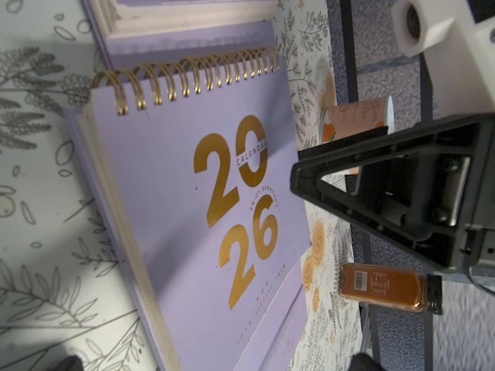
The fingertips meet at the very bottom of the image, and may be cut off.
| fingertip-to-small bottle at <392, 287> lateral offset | Right: 8.4 inches |
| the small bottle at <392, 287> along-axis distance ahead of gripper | 7.9 inches |
